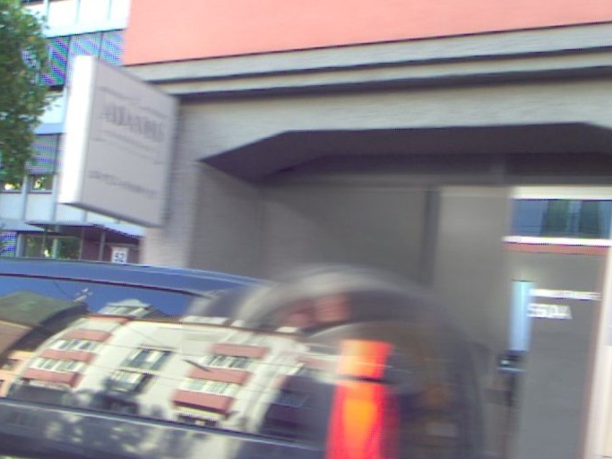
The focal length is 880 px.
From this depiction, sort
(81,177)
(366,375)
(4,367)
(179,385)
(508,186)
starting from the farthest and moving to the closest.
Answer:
(508,186), (81,177), (4,367), (179,385), (366,375)

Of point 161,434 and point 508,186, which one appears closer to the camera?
point 161,434

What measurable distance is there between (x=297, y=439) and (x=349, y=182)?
6.69 meters

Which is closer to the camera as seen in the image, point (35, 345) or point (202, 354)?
point (202, 354)

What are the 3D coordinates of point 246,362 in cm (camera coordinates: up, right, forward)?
(-46, -22, 317)

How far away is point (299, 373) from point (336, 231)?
6.16m

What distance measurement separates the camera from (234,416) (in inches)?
122

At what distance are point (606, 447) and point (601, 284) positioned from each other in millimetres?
1358

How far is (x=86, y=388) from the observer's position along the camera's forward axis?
11.6 feet

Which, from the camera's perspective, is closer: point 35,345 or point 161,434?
point 161,434

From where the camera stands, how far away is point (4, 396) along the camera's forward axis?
3620 millimetres

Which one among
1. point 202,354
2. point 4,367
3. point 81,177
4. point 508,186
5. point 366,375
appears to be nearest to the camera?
point 366,375

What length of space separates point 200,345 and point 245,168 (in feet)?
20.0

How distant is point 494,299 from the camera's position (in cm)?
828

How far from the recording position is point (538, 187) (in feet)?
28.5

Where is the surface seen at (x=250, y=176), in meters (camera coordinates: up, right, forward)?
(0.53, -0.61, 9.52)

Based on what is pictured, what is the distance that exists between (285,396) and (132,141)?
5664mm

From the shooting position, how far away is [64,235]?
30.1 metres

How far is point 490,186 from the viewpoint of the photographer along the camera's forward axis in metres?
8.64

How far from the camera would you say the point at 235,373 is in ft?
10.4

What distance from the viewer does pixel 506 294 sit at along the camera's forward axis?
328 inches

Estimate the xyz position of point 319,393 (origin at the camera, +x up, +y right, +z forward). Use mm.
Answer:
(-538, 44, 3016)

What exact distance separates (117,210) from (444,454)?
5.43m
